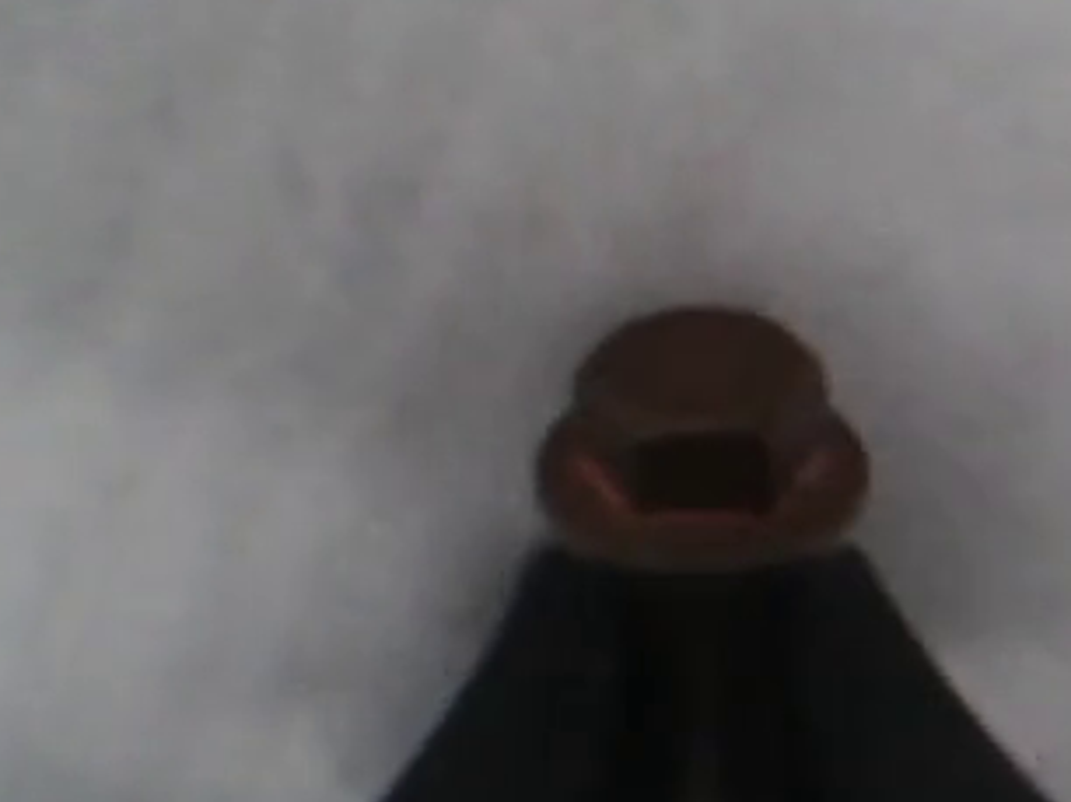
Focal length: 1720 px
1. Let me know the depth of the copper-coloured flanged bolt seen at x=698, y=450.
Maybe 106 millimeters.
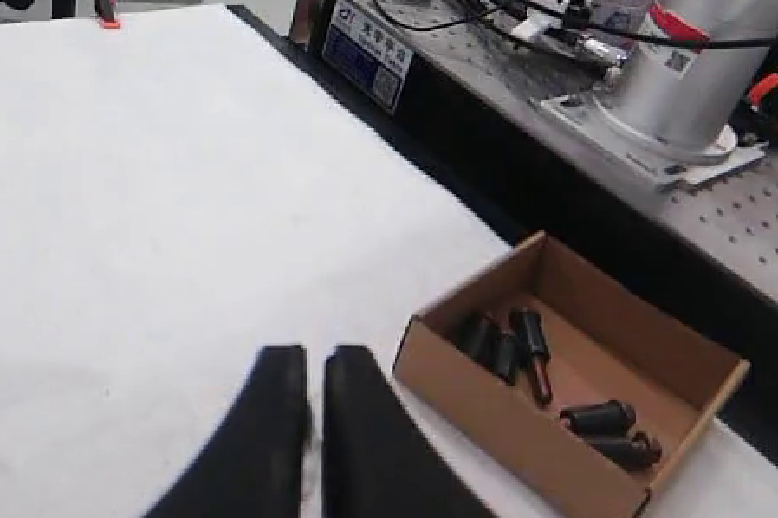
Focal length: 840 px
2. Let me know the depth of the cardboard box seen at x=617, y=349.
Maybe 565 millimeters.
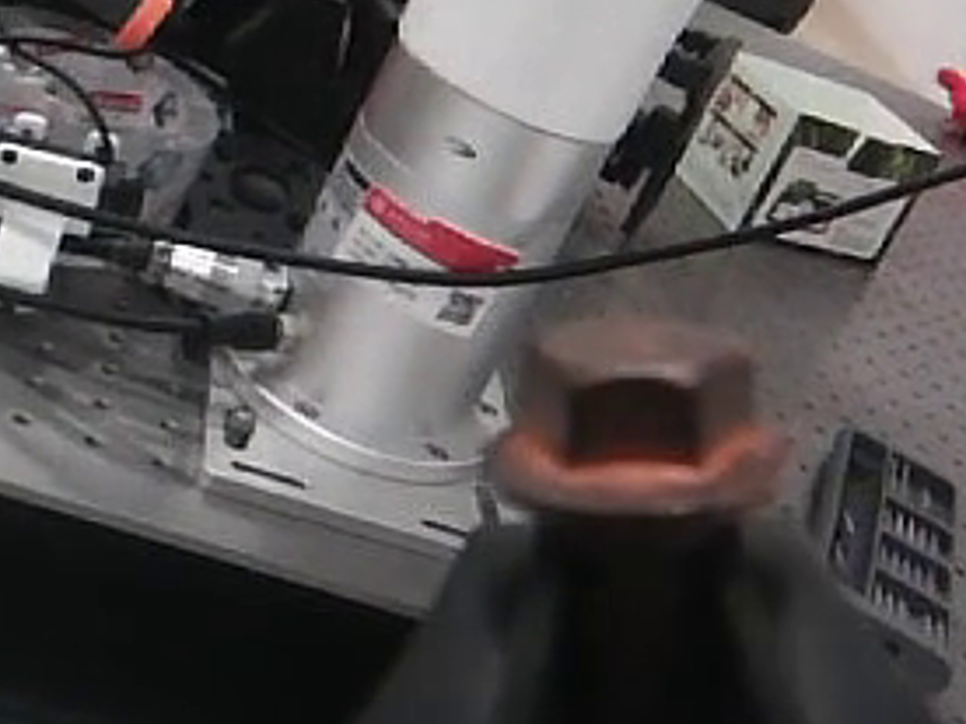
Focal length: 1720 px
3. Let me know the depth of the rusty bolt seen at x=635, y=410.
Maybe 107 millimeters.
